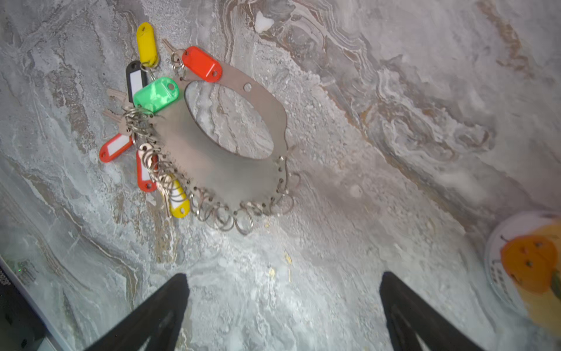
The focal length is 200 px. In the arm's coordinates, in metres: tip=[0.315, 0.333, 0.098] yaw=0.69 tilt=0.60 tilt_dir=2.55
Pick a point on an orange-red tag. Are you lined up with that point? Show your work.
Orange-red tag: at (199, 61)
Going straight down, the gripper lands at: (298, 240)
Error right in the image ≈ -0.098 m
Error up in the image ≈ 0.166 m
Image right, in the arm's axes = (cos(yaw), sin(yaw)) = (cos(0.69), sin(0.69)) = (0.771, 0.637)
Image up, in the arm's axes = (-sin(yaw), cos(yaw)) = (-0.637, 0.771)
Move = error right × image right + error up × image up = -0.098 × (0.771, 0.637) + 0.166 × (-0.637, 0.771) = (-0.181, 0.066) m
Target = tip + move = (0.315, 0.333) + (-0.181, 0.066) = (0.134, 0.399) m
Length of the move = √((-0.181)² + 0.066²) = 0.193 m
Lined up (within 0.02 m)? 0.193 ≥ 0.02, so no
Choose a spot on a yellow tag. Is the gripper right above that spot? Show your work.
Yellow tag: at (145, 33)
Going straight down, the gripper lands at: (298, 240)
Error right in the image ≈ -0.167 m
Error up in the image ≈ 0.206 m
Image right, in the arm's axes = (cos(yaw), sin(yaw)) = (cos(0.69), sin(0.69)) = (0.771, 0.637)
Image up, in the arm's axes = (-sin(yaw), cos(yaw)) = (-0.637, 0.771)
Move = error right × image right + error up × image up = -0.167 × (0.771, 0.637) + 0.206 × (-0.637, 0.771) = (-0.260, 0.052) m
Target = tip + move = (0.315, 0.333) + (-0.260, 0.052) = (0.055, 0.385) m
Length of the move = √((-0.260)² + 0.052²) = 0.265 m
Lined up (within 0.02 m)? 0.265 ≥ 0.02, so no
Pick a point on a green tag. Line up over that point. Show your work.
Green tag: at (158, 94)
Going straight down, the gripper lands at: (298, 240)
Error right in the image ≈ -0.138 m
Error up in the image ≈ 0.135 m
Image right, in the arm's axes = (cos(yaw), sin(yaw)) = (cos(0.69), sin(0.69)) = (0.771, 0.637)
Image up, in the arm's axes = (-sin(yaw), cos(yaw)) = (-0.637, 0.771)
Move = error right × image right + error up × image up = -0.138 × (0.771, 0.637) + 0.135 × (-0.637, 0.771) = (-0.192, 0.016) m
Target = tip + move = (0.315, 0.333) + (-0.192, 0.016) = (0.123, 0.349) m
Length of the move = √((-0.192)² + 0.016²) = 0.193 m
Lined up before the move (within 0.02 m)? 0.193 ≥ 0.02, so no
